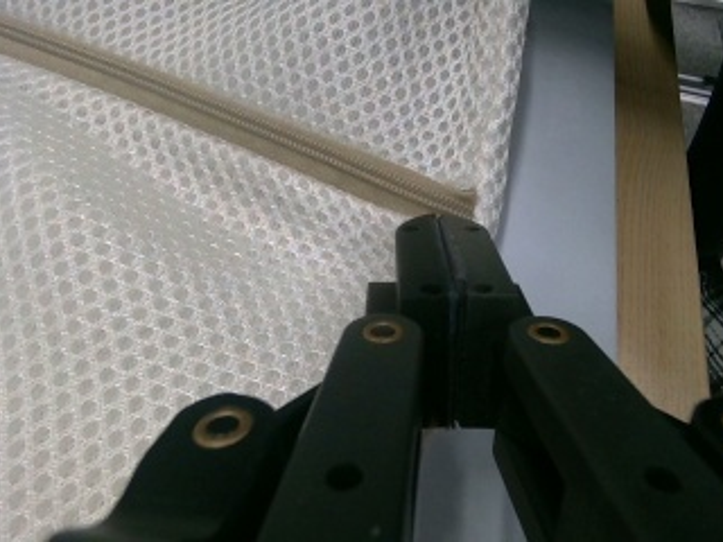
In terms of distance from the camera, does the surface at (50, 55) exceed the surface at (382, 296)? yes
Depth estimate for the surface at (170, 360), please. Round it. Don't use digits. ten centimetres
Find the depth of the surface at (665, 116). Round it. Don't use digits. seventeen centimetres
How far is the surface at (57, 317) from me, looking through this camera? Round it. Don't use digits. ten centimetres
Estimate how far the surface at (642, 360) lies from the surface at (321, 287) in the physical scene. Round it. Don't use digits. nine centimetres
